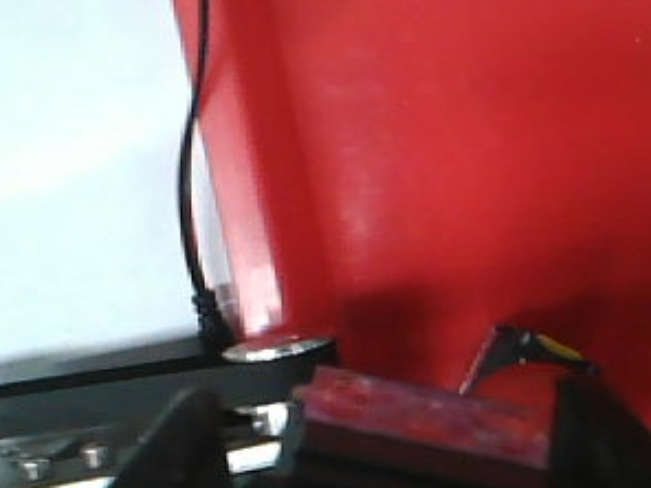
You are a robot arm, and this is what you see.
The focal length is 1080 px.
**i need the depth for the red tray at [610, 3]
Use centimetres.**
30.3

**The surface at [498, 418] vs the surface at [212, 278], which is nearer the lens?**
surface at [498, 418]

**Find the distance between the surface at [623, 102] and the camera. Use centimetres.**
30.3

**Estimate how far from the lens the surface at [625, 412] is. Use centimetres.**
10.1

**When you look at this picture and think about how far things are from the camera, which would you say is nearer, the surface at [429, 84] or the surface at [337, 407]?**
surface at [337, 407]

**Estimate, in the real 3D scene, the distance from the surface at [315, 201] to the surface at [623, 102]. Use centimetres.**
9.2

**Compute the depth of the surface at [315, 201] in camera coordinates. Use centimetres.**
30.8

